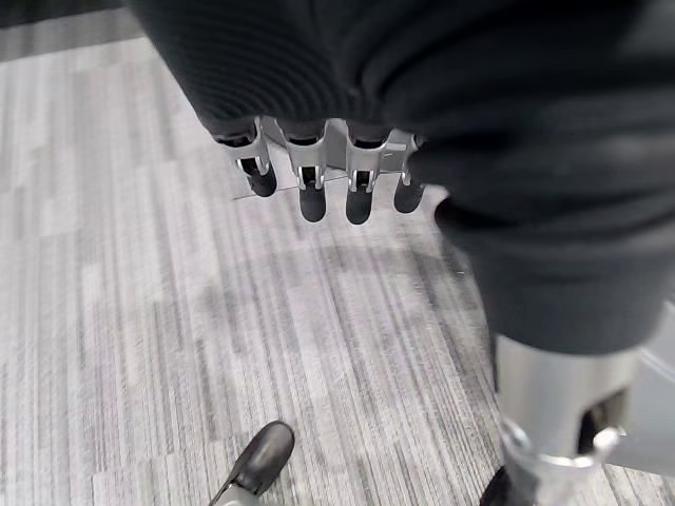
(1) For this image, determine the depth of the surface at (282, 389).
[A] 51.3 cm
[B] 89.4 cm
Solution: A
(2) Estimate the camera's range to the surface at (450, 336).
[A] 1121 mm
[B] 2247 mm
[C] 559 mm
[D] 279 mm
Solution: C
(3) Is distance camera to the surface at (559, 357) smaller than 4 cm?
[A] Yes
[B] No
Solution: B
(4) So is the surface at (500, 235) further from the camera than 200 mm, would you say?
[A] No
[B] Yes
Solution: A
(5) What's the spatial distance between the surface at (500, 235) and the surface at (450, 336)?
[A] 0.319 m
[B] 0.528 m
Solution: B
